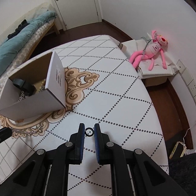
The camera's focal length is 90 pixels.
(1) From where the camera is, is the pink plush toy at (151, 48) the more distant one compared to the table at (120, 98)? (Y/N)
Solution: Y
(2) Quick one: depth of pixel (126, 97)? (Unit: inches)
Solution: 7.1 in
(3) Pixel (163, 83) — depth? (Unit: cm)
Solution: 67.5 cm
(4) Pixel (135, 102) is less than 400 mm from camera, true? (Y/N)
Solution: Y
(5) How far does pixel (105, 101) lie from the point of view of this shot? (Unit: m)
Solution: 0.181 m
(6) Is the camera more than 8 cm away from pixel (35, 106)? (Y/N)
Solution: Y
